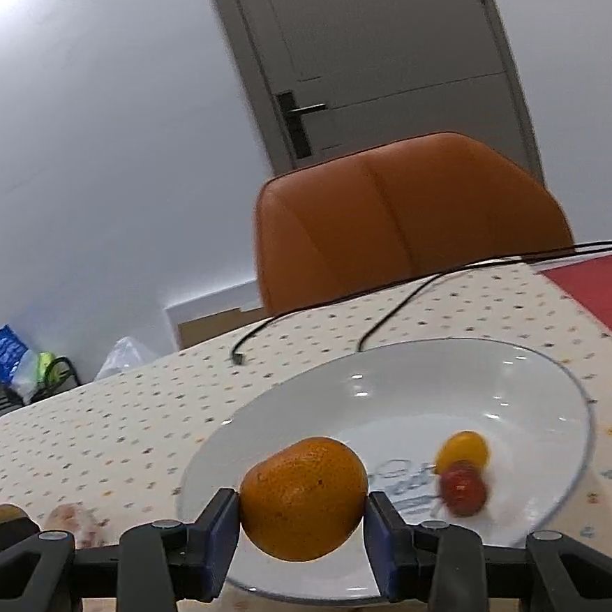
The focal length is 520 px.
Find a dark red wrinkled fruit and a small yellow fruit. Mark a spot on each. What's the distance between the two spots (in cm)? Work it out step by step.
Dark red wrinkled fruit: pixel (462, 483), depth ≈ 21.5 cm
Small yellow fruit: pixel (465, 446), depth ≈ 23.9 cm
Offset in the image plane ≈ 1.6 cm
Depth offset = 23.9 - 21.5 = 2.4 cm
Straight-line distance = √(offset in the image plane² + depth offset²) = √(1.6² + 2.4²) = 2.9 cm
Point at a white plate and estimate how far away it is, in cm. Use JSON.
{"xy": [392, 402], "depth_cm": 31.9}
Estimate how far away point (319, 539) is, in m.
0.12
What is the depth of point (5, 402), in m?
1.89
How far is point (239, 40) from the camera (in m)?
1.44
